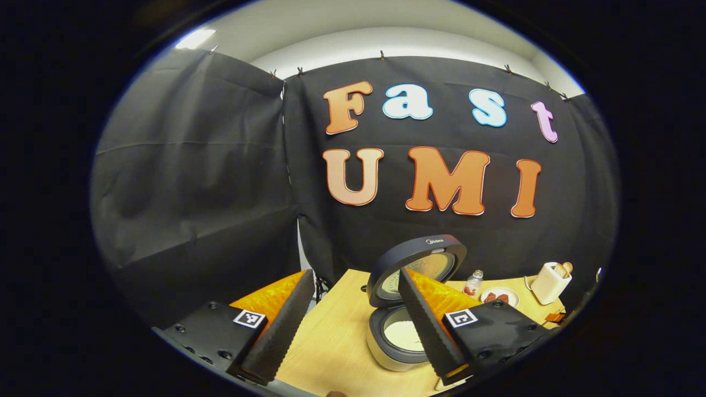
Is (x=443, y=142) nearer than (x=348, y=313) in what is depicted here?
No

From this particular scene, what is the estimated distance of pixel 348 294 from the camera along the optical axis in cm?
66.1

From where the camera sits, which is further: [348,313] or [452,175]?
[452,175]

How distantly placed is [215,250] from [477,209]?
3.644 feet

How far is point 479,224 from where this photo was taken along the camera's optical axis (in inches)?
25.11

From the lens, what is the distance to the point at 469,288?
451mm

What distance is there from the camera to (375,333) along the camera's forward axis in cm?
28.6

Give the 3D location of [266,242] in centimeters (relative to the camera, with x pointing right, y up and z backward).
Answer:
(-43.1, -24.8, -79.0)

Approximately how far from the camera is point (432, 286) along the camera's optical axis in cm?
10.8

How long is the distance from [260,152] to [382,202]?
66.9cm

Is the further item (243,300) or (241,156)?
(241,156)

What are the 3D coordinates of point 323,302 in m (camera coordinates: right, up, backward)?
(-0.122, -0.478, -0.600)

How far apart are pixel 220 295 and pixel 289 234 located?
22.04 inches

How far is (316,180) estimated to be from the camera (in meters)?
0.976

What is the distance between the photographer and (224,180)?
1.967 ft

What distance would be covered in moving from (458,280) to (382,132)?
2.966 feet

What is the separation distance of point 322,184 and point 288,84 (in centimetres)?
81.2

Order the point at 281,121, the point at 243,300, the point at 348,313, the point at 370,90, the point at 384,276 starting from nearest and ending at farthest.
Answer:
the point at 243,300, the point at 384,276, the point at 348,313, the point at 370,90, the point at 281,121

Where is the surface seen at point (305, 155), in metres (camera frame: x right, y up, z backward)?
(-0.265, 0.274, -0.946)

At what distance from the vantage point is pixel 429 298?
0.093 meters

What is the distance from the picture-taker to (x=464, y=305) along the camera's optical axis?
2.92 inches

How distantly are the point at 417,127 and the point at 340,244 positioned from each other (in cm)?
81.7

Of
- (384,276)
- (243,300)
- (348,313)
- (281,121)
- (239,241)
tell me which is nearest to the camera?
(243,300)
